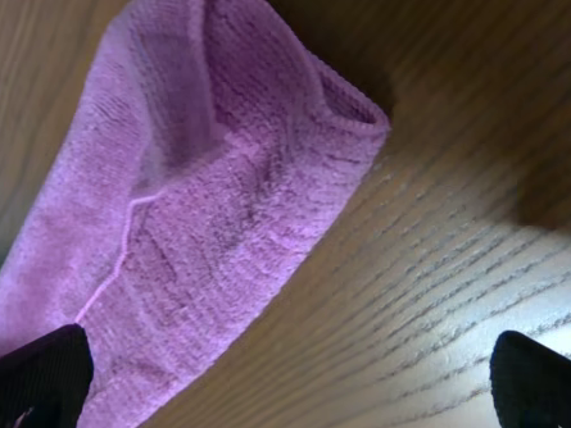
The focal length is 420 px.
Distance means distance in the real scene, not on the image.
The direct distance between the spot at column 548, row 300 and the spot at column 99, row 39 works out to 19.4 cm.
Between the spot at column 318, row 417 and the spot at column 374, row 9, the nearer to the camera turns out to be the spot at column 374, row 9.
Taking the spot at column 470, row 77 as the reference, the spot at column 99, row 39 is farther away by 6.1 cm.
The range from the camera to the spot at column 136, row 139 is 15.4 cm.
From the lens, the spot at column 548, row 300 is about 12.2 cm away.
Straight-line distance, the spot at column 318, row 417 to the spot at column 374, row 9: 15.8 cm.
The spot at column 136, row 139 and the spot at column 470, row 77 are 11.4 cm apart.
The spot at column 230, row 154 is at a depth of 13.8 cm.
